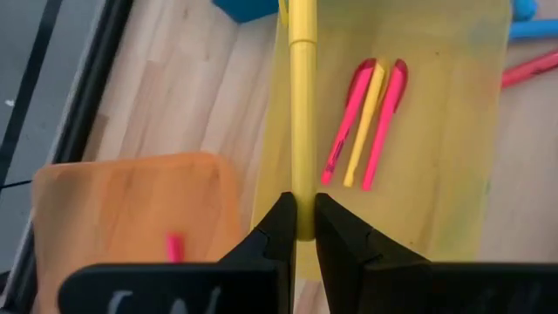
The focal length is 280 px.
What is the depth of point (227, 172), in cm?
31.4
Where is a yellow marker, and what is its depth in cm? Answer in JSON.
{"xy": [372, 95], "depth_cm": 28.7}
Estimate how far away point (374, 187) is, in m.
0.298
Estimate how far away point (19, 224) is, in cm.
128.6
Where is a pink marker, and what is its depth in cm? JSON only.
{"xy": [398, 79], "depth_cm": 28.3}
